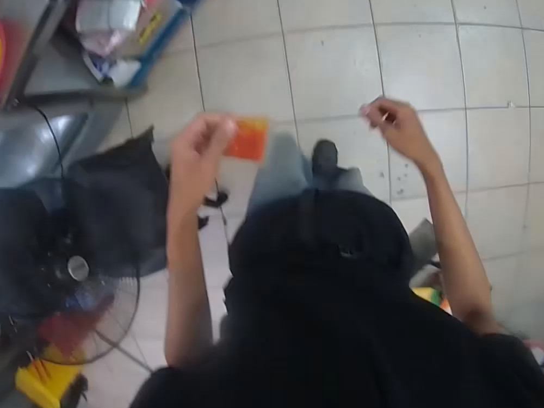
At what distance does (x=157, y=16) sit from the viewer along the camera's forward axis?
1.02 m

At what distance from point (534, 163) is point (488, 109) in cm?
47.3

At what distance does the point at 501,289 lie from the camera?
1719 millimetres

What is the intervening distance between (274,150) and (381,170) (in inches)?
29.18

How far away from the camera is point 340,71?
4.451 ft

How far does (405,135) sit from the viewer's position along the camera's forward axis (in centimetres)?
45.0

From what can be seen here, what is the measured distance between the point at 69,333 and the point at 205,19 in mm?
1981

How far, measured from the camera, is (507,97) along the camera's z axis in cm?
129.3

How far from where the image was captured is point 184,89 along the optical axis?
4.733ft

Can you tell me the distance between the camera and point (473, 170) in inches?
56.85

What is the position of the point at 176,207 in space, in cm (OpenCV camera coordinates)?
(-11.6, 0.5, 40.0)

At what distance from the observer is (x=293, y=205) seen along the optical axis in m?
0.50

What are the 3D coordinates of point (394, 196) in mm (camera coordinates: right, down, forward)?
(577, -31, 1510)

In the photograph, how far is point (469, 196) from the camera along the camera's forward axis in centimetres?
148.3

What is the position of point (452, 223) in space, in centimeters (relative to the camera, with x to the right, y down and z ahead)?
(25.7, 3.0, 42.8)

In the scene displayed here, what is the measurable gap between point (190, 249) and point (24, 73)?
71.8 cm
